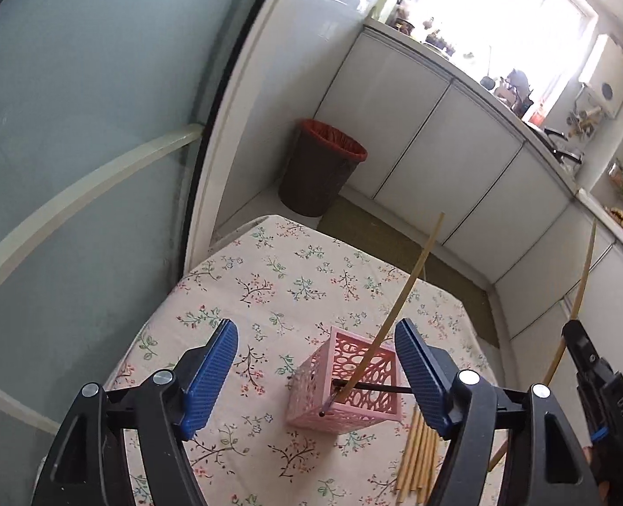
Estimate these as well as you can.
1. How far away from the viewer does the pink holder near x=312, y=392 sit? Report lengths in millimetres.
210 millimeters
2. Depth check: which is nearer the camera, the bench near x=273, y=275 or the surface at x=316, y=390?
the surface at x=316, y=390
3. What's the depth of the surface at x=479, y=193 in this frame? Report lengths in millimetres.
997 millimeters
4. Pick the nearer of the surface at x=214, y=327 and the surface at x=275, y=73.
the surface at x=214, y=327
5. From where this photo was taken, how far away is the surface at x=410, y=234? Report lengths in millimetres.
1222 millimeters
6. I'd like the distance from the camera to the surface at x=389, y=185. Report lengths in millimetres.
1118 millimeters
